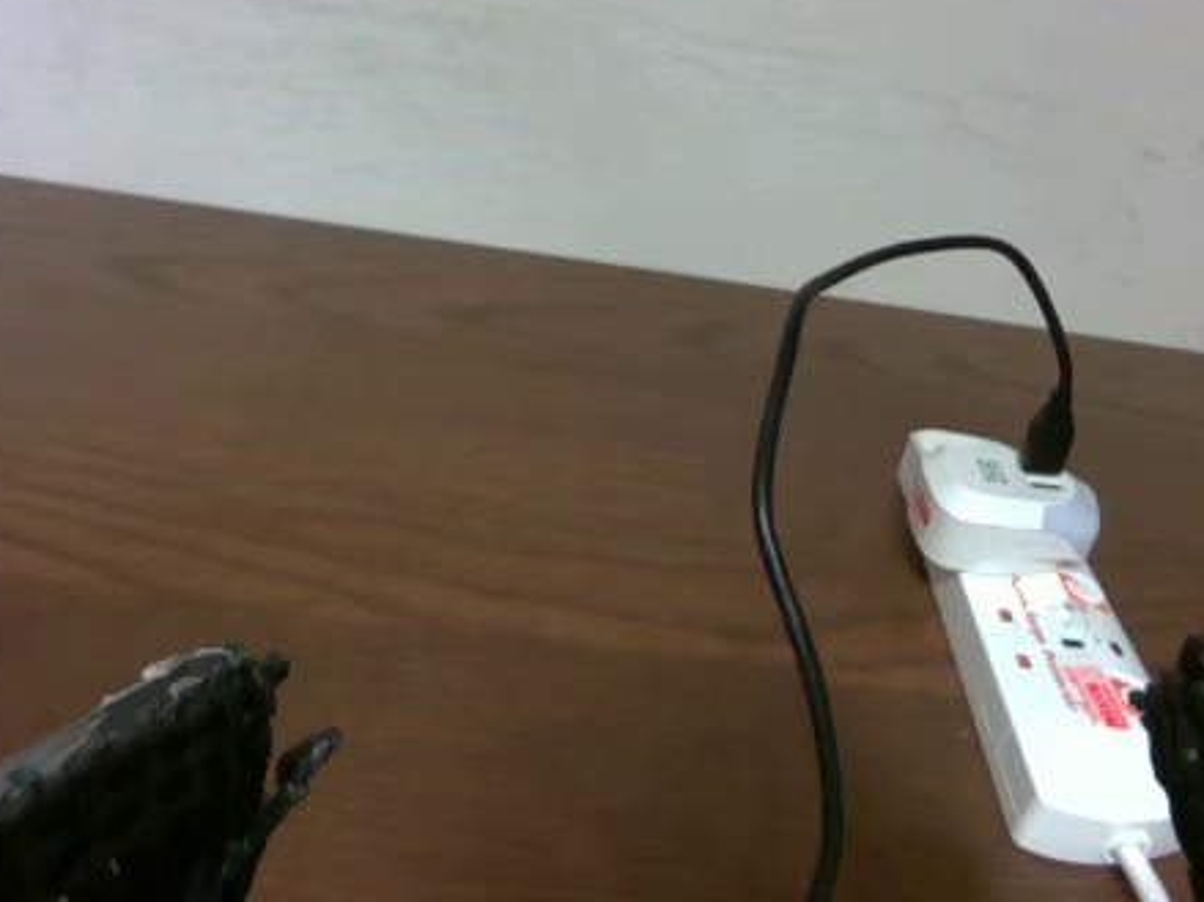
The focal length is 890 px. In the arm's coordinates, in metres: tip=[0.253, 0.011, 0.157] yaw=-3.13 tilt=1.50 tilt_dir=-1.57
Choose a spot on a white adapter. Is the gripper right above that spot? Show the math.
White adapter: pixel (1007, 522)
Where the gripper would land: below the image
Offset right in the image ≈ 0.130 m
Offset up in the image ≈ 0.207 m
Image right, in the arm's axes = (cos(yaw), sin(yaw)) = (cos(-3.13), sin(-3.13)) = (-1.000, -0.012)
Image up, in the arm's axes = (-sin(yaw), cos(yaw)) = (0.012, -1.000)
Move = offset right × image right + offset up × image up = 0.130 × (-1.000, -0.012) + 0.207 × (0.012, -1.000) = (-0.128, -0.209) m
Target = tip + move = (0.253, 0.011) + (-0.128, -0.209) = (0.125, -0.198) m
Distance to move = √((-0.128)² + (-0.209)²) = 0.245 m
Lined up (within 0.02 m)? 0.245 ≥ 0.02, so no
